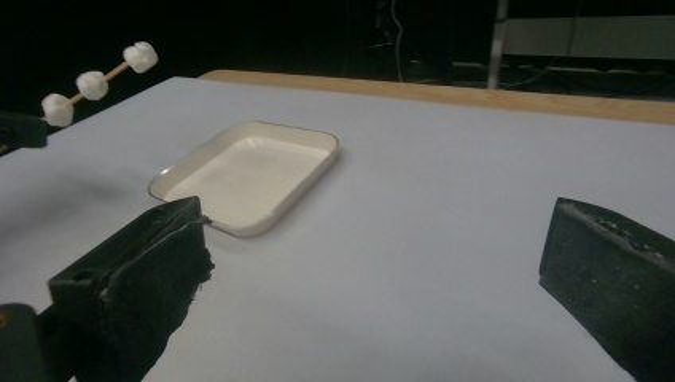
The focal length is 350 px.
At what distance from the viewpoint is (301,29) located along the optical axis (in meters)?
1.516

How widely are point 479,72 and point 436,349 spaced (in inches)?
74.11

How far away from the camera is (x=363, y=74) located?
5.764 feet

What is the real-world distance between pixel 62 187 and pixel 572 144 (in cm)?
53.7

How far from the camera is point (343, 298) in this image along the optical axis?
0.223 meters

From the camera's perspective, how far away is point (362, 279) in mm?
233

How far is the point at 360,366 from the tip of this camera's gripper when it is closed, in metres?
0.116

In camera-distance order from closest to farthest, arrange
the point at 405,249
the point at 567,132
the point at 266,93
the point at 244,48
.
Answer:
the point at 405,249
the point at 567,132
the point at 266,93
the point at 244,48

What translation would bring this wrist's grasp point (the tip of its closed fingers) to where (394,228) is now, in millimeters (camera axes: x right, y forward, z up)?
(35, 153, -22)

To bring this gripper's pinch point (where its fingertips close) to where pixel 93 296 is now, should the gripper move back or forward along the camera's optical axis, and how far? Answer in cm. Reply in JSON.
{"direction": "back", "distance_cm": 5.9}

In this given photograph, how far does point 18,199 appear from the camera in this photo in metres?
0.383

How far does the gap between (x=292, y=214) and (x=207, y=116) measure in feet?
0.901

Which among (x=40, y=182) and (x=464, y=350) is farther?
(x=40, y=182)

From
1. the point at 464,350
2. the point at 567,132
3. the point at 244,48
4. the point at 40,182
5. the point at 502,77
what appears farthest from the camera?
the point at 502,77

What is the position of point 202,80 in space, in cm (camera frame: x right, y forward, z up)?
(-24.4, 62.9, 20.1)

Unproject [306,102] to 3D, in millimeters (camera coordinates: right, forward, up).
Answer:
(-42, 480, 122)

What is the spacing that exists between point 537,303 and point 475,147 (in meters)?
0.172

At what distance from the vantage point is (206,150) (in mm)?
381

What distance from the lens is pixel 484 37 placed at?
5.259ft

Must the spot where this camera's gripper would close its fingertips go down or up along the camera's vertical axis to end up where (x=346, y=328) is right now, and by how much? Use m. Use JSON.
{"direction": "down", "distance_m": 0.076}

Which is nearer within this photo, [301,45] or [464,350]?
[464,350]

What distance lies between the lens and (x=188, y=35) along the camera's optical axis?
1.159 m

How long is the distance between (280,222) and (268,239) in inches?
0.82

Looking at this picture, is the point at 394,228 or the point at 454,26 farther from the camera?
the point at 454,26

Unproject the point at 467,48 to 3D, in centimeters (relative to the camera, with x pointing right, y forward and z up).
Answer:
(63.1, 166.7, 68.8)

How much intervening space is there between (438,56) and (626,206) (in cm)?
165.0

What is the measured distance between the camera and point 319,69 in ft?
5.394
